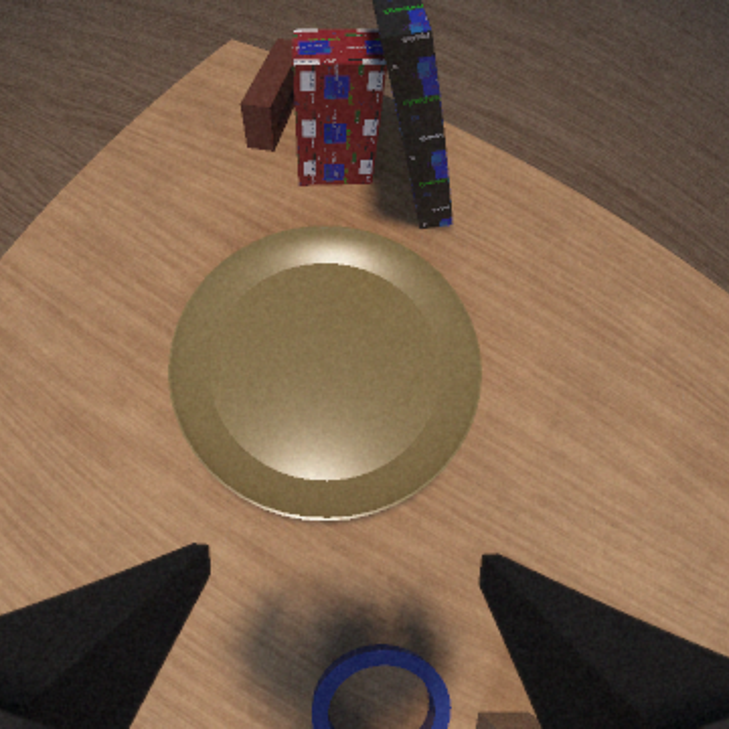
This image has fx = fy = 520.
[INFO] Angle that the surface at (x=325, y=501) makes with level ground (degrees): 23
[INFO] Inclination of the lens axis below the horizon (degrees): 69
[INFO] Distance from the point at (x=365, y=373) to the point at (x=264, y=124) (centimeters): 26.4
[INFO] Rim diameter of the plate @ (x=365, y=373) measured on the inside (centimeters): 24.7
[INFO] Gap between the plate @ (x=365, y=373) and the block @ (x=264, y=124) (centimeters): 11.5
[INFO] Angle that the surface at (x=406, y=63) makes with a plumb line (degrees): 0
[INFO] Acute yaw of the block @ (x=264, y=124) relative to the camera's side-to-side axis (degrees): 78
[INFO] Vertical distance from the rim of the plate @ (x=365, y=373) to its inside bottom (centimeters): 1.3
